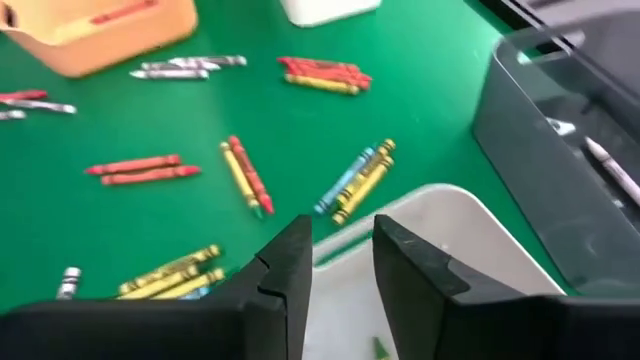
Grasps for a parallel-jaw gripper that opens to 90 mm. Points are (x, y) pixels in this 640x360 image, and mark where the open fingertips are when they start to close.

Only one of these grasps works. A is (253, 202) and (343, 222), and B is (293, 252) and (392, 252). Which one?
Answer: B

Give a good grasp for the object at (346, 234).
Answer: [[293, 242], [395, 263]]

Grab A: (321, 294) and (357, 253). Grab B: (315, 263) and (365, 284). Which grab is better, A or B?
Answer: B

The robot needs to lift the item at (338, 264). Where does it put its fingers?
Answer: [[308, 287], [376, 257]]

